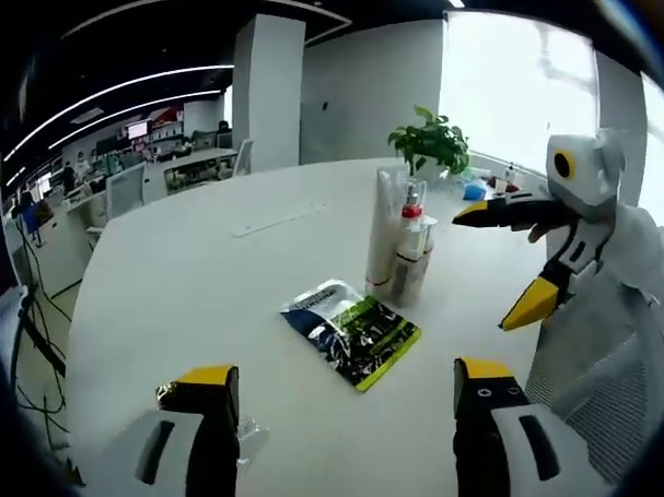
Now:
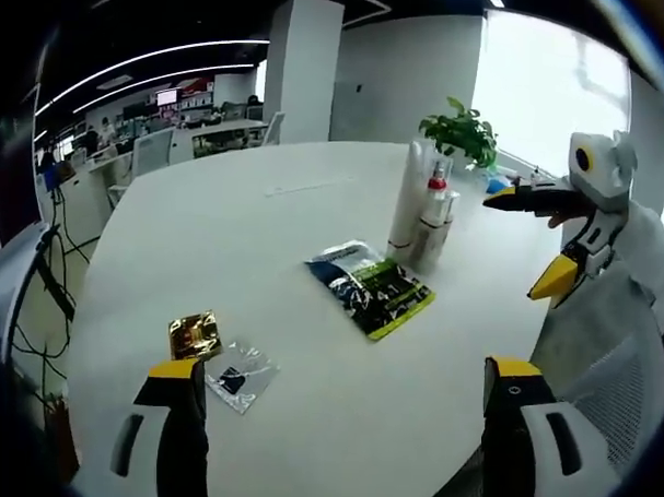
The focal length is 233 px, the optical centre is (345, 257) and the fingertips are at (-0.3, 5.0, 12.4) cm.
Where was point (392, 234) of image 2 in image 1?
[369, 271]
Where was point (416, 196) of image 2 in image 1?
[390, 229]
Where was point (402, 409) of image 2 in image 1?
[398, 457]
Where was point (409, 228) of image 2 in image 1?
[386, 264]
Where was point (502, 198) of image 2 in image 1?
[475, 214]
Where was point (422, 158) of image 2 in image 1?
[393, 188]
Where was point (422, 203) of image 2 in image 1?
[398, 236]
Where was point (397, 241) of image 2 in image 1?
[375, 279]
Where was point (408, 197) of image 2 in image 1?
[382, 232]
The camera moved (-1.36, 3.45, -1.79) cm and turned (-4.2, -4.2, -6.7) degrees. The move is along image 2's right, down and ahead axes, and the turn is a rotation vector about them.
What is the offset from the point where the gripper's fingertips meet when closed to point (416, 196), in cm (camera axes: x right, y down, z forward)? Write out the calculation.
Same point in image 1: (390, 229)
Lens distortion: too large to triangulate
Estimated depth ≈ 28.2 cm
Right of the camera ≈ 9.0 cm
Down from the camera ≈ -7.9 cm
From the fingertips = (right, down, depth) − fingertips = (9.0, -7.9, 28.2) − (-0.3, 5.0, 12.4) = (9.3, -12.9, 15.8) cm
Between the fingers? no
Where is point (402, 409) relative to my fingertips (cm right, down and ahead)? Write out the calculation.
Same point in image 1: (398, 457)
Lens distortion: too large to triangulate
Estimated depth ≈ 17.8 cm
Right of the camera ≈ 5.2 cm
Down from the camera ≈ 14.0 cm
From the fingertips = (right, down, depth) − fingertips = (5.2, 14.0, 17.8) − (-0.3, 5.0, 12.4) = (5.5, 9.0, 5.4) cm
Between the fingers? no
